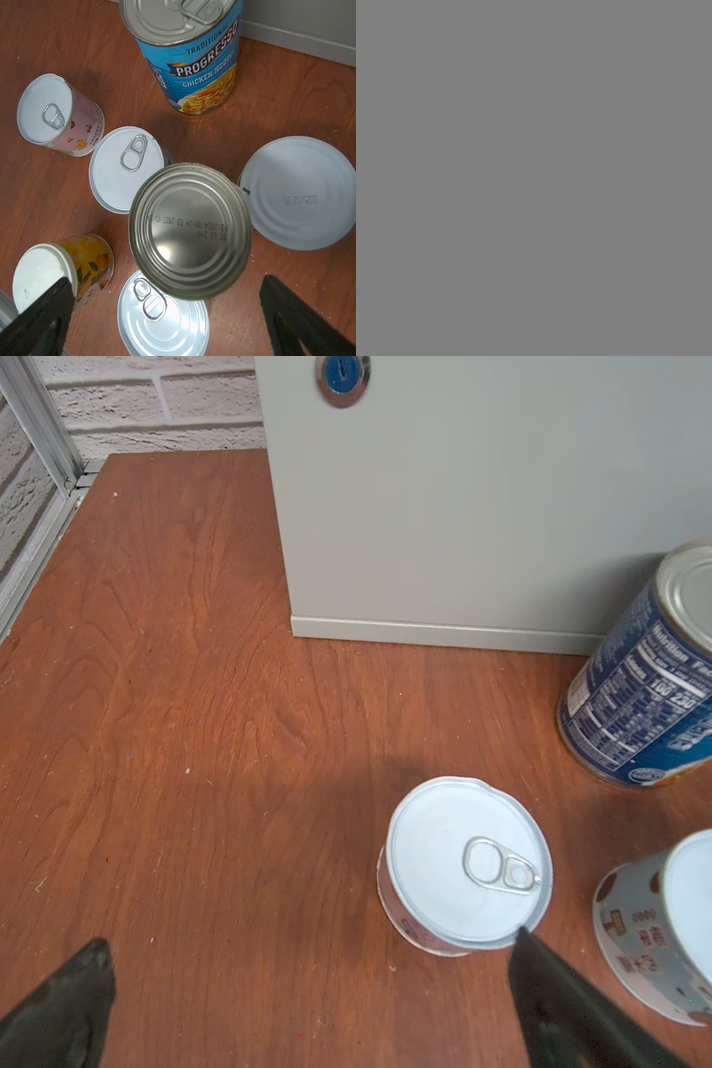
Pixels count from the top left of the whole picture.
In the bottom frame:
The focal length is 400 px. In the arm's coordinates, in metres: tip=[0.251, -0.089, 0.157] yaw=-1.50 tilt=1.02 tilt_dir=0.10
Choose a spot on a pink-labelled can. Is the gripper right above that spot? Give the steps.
Pink-labelled can: pixel (469, 867)
Spot straight below the gripper: (323, 978)
Gap right in the image ≈ 0.071 m
Gap up in the image ≈ 0.039 m
Image right, in the arm's axes = (cos(yaw), sin(yaw)) = (cos(-1.50), sin(-1.50)) = (0.071, -0.997)
Image up, in the arm's axes = (-sin(yaw), cos(yaw)) = (0.997, 0.071)
Move = gap right * image right + gap up * image up = 0.071 * (0.071, -0.997) + 0.039 * (0.997, 0.071) = (0.044, -0.068) m
Target = tip + move = (0.251, -0.089) + (0.044, -0.068) = (0.295, -0.157) m
Distance to move = sqrt(0.044^2 + (-0.068)^2) = 0.081 m
Lined up (within 0.02 m)? 0.081 >= 0.02, so no
